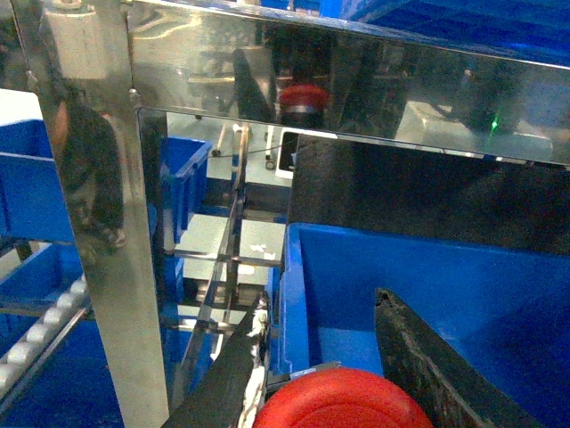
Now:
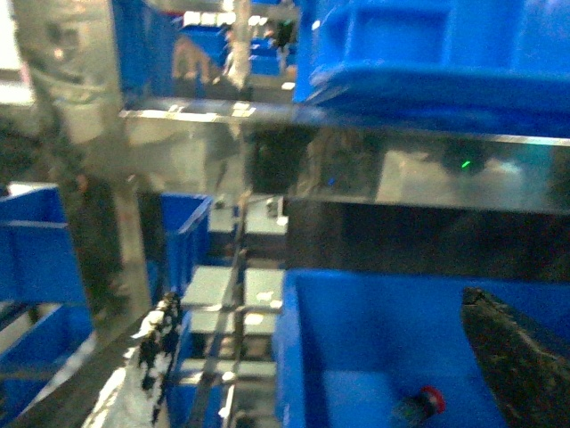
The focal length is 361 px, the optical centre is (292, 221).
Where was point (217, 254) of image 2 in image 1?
[213, 203]
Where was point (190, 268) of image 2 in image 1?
[186, 215]
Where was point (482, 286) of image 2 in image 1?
[491, 254]
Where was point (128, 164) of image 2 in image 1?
[129, 73]
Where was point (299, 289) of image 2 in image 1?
[303, 243]
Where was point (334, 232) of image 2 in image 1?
[344, 186]
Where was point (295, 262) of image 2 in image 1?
[299, 215]
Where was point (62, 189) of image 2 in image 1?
[45, 102]
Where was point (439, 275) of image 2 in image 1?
[448, 239]
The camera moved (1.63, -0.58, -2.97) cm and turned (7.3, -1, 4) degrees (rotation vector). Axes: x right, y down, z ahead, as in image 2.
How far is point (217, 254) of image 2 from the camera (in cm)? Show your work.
Match in image 1: (213, 203)
Lens distortion: small
Corrected for the turn = (213, 203) rotated by (-7.3, 1, -4) degrees = (220, 254)
Disparity in x = 220 - 217 = 3 px, too small to triangulate
Estimated depth ≈ 98.8 cm
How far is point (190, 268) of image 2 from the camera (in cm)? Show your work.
Match in image 1: (186, 215)
Lens distortion: small
Corrected for the turn = (186, 215) rotated by (-7.3, 1, -4) degrees = (194, 268)
Disparity in x = 194 - 190 = 4 px, too small to triangulate
Estimated depth ≈ 83.1 cm
